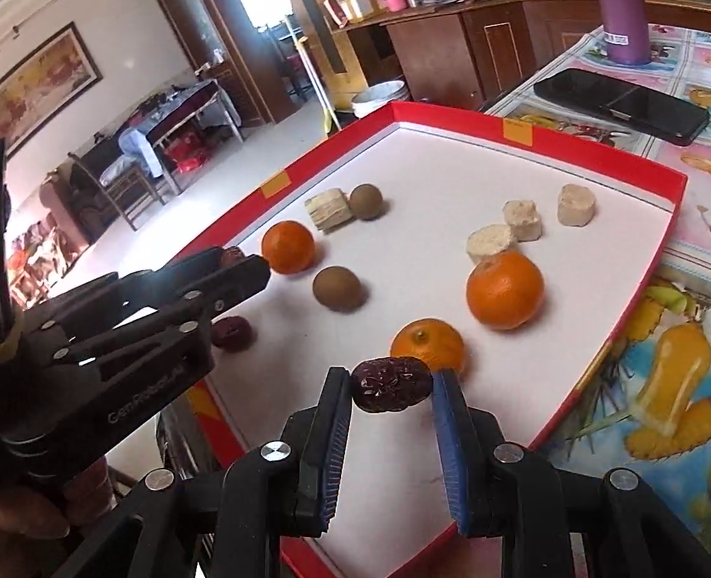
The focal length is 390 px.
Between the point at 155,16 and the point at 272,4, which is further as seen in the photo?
the point at 155,16

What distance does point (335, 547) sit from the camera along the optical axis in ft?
0.431

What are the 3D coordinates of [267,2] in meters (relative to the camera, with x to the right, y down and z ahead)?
(-0.974, -2.922, 3.112)

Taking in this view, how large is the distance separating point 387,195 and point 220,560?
0.252 m

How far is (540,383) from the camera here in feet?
0.480

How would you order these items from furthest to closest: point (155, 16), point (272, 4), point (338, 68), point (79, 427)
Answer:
point (155, 16)
point (272, 4)
point (338, 68)
point (79, 427)

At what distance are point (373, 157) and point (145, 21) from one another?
204.90 inches

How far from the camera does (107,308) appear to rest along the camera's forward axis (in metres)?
0.167

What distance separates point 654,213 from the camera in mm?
175

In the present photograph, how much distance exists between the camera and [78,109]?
3.404 meters

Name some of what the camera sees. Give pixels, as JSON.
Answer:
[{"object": "round orange tangerine", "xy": [428, 350]}]

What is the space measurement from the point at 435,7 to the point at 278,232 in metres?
1.512

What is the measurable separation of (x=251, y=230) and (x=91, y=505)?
23.5cm

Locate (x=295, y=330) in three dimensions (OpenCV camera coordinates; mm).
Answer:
(-34, 23, 215)

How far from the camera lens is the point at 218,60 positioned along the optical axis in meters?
3.377

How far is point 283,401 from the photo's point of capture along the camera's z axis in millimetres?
188

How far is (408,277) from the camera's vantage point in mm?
212

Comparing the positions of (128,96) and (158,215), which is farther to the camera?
(128,96)
